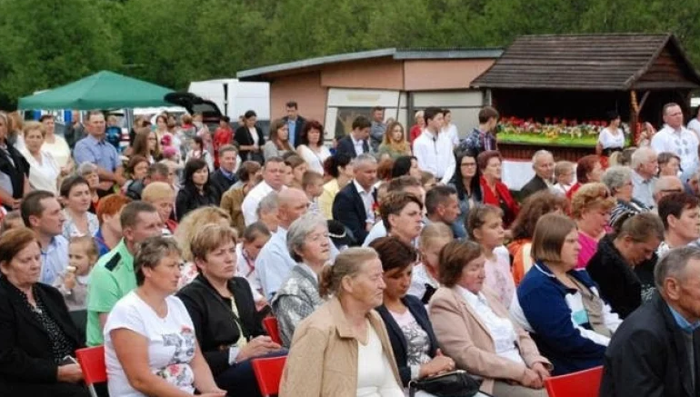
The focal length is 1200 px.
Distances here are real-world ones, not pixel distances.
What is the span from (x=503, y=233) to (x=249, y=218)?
2942mm

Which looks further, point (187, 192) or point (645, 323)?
point (187, 192)

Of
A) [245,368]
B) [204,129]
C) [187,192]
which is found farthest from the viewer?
[204,129]

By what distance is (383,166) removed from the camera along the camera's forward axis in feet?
38.6

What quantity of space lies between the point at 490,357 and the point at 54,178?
6.87 meters

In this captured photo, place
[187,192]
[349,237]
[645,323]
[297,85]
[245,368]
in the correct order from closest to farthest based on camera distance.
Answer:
[645,323] → [245,368] → [349,237] → [187,192] → [297,85]

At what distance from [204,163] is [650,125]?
33.0ft

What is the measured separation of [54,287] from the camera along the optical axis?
268 inches

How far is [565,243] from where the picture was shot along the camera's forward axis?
6.76m

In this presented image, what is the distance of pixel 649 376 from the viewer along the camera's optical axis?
5001mm

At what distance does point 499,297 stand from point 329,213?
3820mm

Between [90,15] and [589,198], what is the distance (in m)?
38.8

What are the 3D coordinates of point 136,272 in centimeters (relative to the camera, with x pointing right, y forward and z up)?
(-105, 587, -36)

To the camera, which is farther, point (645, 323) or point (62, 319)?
point (62, 319)

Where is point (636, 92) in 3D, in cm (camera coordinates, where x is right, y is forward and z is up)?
(472, 1979, 175)

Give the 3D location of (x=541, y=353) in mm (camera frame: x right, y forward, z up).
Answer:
(1080, 6764, -877)

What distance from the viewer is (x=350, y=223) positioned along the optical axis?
10.3 meters

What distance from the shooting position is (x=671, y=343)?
16.7ft

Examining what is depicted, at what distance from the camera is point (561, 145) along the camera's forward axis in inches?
797

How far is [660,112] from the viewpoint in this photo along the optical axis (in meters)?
20.9

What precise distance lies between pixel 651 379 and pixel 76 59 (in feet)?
135

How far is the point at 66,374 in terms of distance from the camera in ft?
20.4
